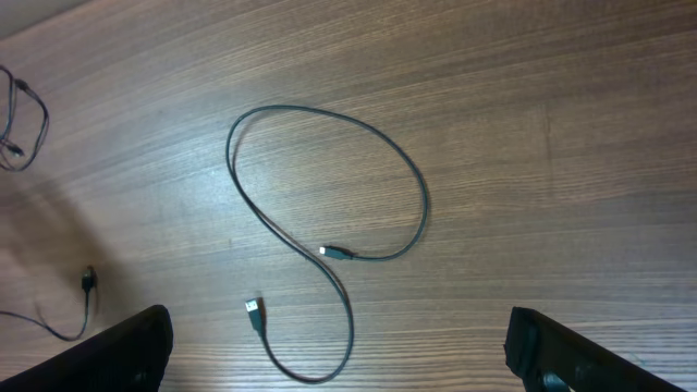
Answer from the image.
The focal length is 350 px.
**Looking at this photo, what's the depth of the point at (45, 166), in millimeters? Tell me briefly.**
The point at (45, 166) has a depth from the camera of 543 millimeters.

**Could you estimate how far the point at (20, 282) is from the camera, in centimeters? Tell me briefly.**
In this image, the depth of the point at (20, 282) is roughly 57 centimeters.

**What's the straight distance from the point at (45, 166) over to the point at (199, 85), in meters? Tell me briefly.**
A string stretched from the point at (45, 166) to the point at (199, 85) would measure 0.30 meters.

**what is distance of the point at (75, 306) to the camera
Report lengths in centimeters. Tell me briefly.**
In camera coordinates, the point at (75, 306) has a depth of 54 centimeters.

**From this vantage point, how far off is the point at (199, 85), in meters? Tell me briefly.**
The distance from the camera to the point at (199, 85) is 0.46 meters.

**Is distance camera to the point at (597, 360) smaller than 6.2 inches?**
Yes.

